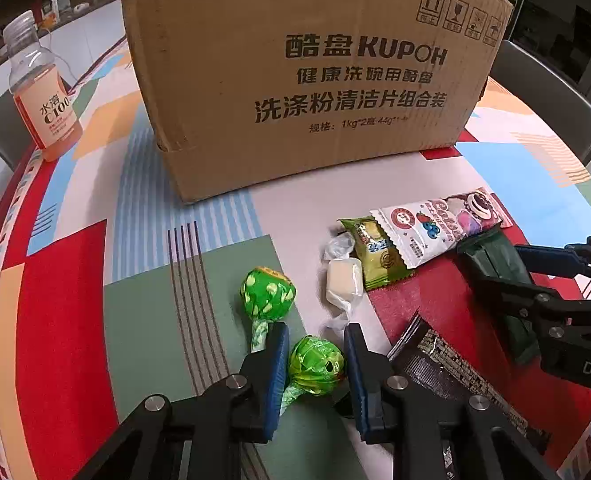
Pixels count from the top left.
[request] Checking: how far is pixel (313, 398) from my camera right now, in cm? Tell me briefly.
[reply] The distance from the camera to pixel (313, 398) is 10.8 centimetres.
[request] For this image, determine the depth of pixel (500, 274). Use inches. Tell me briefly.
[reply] From where the picture was taken, pixel (500, 274) is about 5.1 inches away.
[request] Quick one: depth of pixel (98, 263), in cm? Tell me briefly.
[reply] The estimated depth of pixel (98, 263) from the camera is 14.5 centimetres.
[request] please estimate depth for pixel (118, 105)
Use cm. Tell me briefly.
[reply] The camera sees pixel (118, 105) at a depth of 26.9 centimetres.
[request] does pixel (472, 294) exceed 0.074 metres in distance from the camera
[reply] Yes
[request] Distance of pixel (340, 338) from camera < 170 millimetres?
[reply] Yes
